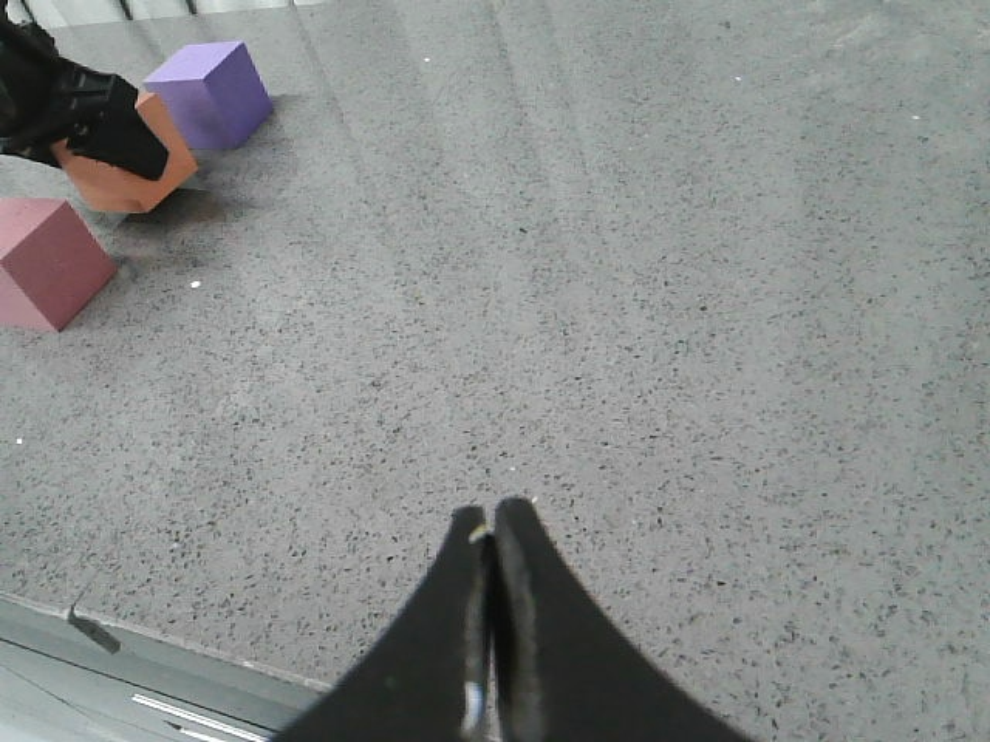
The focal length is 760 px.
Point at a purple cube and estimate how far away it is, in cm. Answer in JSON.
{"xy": [211, 88], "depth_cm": 57.7}
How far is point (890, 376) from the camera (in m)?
0.325
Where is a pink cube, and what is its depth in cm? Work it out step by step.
Location: (56, 266)
Endpoints: (58, 200), (58, 330)
Apparent size = 330 - 200 = 130 px
True size ≈ 8.0 cm
Distance = focal length · true size / apparent size = 760 · 8.0 / 130 = 46.8 cm
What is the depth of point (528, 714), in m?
0.063
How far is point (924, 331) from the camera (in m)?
0.338
